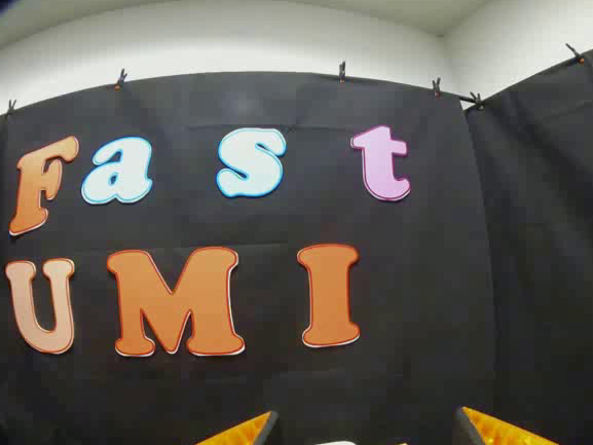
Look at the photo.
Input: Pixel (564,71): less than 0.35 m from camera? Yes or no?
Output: no
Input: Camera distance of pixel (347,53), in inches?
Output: 49.8 in
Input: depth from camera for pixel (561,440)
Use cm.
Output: 51.2 cm
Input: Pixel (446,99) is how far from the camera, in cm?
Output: 107.2 cm
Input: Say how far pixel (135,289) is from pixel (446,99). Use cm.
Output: 120.2 cm
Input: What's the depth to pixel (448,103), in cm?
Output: 106.7 cm
